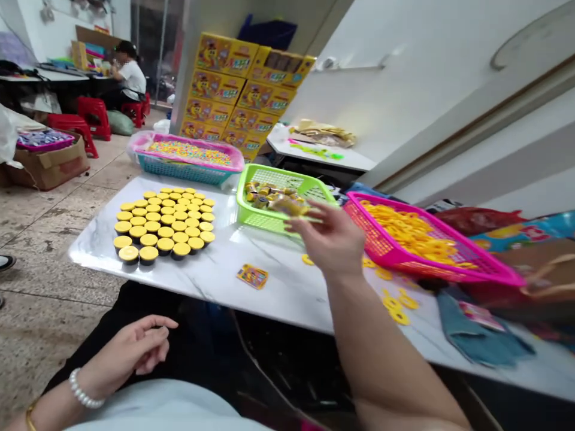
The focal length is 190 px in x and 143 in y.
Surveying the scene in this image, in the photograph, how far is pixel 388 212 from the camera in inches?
33.56

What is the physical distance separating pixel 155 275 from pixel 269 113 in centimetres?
74.4

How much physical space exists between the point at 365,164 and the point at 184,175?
4.808 ft

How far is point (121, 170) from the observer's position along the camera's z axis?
1.259 m

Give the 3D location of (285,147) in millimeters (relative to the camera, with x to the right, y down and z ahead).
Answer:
(-11, -584, 1384)

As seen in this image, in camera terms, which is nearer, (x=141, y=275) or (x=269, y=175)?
(x=141, y=275)

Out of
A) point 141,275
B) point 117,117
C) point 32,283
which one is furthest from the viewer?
point 117,117

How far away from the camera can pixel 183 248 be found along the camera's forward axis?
29.7 cm

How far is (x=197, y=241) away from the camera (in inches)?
12.82

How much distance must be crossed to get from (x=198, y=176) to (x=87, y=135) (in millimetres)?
1766

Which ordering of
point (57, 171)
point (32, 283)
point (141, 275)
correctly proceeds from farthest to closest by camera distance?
point (57, 171) → point (32, 283) → point (141, 275)

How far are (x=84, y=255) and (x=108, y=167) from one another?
5.716ft

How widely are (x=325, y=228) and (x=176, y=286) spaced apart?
0.902 ft

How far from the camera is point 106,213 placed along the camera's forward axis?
0.293m

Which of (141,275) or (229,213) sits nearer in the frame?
(141,275)

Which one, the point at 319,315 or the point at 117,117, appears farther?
the point at 117,117

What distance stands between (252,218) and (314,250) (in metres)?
0.214

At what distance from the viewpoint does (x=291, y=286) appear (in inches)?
16.42

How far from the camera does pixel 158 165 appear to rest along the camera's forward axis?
46.4cm

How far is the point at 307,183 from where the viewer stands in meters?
0.760

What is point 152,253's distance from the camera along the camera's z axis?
255 mm

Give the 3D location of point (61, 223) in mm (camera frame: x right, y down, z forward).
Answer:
(-1307, 70, 687)

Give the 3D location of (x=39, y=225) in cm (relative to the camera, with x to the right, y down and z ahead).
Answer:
(-139.1, 8.4, 59.8)
